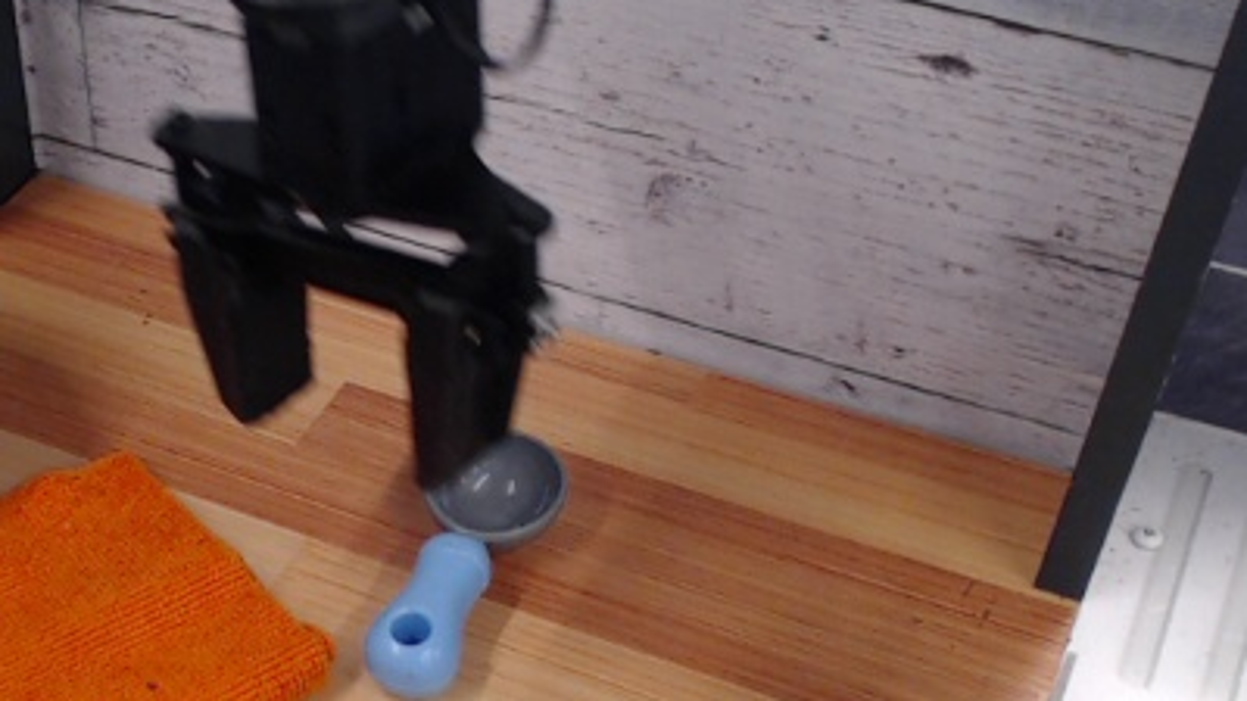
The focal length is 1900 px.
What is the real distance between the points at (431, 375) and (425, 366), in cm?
0.2
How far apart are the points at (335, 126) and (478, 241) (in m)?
0.04
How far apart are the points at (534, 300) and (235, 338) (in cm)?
8.1
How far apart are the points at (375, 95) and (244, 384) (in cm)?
8.6
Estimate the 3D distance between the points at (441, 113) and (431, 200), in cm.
2.7
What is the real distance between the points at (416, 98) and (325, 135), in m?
0.02
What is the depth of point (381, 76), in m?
0.38
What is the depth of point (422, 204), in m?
0.38
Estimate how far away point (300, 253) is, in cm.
41.3
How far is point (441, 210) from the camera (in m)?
0.38
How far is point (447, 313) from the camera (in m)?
0.38
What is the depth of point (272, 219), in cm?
42.2
